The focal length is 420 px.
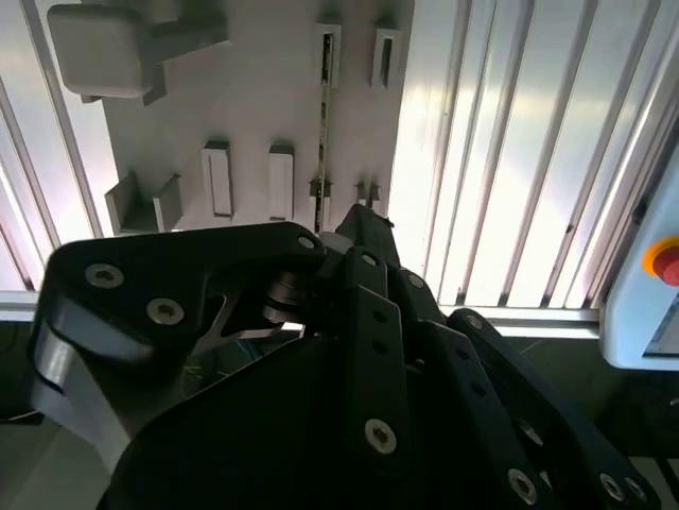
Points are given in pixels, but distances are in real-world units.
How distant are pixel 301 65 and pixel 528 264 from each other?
250 millimetres

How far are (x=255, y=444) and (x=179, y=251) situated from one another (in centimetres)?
4.4

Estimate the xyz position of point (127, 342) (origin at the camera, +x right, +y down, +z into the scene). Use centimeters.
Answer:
(-3.5, 1.5, 6.9)

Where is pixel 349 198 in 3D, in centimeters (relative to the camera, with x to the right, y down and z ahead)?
(0.9, -4.1, 32.6)

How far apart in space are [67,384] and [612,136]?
358 millimetres

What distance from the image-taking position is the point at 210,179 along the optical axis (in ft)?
1.010

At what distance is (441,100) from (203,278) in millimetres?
256

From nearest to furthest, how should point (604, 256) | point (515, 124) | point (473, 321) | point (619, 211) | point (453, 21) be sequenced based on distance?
point (473, 321)
point (453, 21)
point (515, 124)
point (619, 211)
point (604, 256)

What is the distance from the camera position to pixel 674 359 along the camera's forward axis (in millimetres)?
379

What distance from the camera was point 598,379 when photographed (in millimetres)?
1488

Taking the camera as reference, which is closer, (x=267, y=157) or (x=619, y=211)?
(x=267, y=157)

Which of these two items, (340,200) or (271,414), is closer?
(271,414)

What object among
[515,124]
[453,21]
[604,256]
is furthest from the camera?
[604,256]

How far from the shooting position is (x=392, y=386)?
3.05 inches

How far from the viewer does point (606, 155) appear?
31.4 cm

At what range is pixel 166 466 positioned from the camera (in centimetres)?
5.6

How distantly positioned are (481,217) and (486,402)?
0.280m

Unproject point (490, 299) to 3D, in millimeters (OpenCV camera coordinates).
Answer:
(141, 44, 387)

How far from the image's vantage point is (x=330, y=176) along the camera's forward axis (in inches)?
12.47

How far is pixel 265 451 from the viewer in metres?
0.064

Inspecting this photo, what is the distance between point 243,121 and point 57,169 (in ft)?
0.512

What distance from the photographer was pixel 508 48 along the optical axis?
0.904 ft

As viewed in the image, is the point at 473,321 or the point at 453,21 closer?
the point at 473,321
